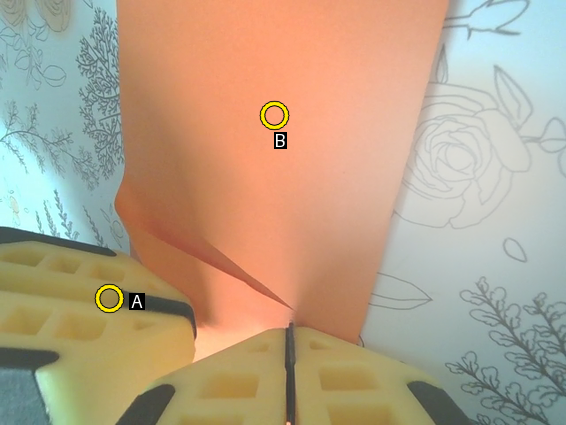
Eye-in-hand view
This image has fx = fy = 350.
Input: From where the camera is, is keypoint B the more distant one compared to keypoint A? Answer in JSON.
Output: {"estimate": false}
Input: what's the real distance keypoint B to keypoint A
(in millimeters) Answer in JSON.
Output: {"estimate_mm": 73}
